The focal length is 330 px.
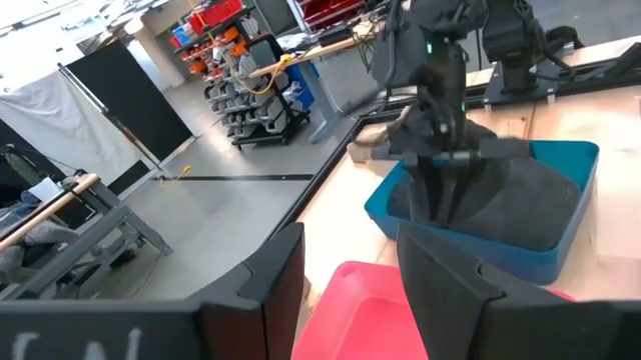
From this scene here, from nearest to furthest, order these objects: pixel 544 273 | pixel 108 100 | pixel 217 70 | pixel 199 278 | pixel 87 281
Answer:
pixel 544 273 → pixel 199 278 → pixel 87 281 → pixel 217 70 → pixel 108 100

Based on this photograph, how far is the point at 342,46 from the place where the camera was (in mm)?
2247

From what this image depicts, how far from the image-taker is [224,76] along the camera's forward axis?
321.0 cm

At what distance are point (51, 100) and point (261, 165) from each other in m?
2.802

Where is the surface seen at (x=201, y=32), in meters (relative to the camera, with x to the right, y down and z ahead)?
(-1.121, -1.392, 2.970)

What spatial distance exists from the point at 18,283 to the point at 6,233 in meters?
0.484

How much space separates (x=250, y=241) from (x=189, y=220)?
1.094m

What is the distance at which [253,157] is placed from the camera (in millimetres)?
3754

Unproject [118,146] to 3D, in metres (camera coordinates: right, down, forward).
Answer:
(-2.807, -0.504, 4.411)

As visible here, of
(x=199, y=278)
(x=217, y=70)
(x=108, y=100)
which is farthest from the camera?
(x=108, y=100)

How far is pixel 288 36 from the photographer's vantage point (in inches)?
117.46

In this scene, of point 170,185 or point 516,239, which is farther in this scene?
point 170,185

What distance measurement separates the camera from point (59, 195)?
7.668ft

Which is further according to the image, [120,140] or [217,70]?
[120,140]

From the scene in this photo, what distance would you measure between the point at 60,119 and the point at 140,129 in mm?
896

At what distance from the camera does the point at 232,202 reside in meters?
3.074

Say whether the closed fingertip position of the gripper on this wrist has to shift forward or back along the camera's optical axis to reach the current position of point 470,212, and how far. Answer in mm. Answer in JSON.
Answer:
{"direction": "forward", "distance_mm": 272}

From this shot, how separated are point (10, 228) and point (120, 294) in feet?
3.067

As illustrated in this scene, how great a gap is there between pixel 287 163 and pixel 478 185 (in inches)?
112.95

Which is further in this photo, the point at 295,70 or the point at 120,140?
the point at 120,140

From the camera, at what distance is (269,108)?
339.0 centimetres

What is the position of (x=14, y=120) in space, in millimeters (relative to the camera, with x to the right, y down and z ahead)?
(-3539, -720, 3681)

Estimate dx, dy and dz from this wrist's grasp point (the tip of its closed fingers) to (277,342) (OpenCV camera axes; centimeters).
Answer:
(-2.0, 1.6, -3.9)

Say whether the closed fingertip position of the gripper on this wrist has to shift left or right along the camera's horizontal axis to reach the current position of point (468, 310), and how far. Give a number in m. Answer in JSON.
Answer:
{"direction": "right", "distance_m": 0.019}

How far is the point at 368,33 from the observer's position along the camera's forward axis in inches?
82.31

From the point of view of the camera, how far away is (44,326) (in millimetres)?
34

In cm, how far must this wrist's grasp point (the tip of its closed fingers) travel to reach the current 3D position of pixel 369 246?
43.8
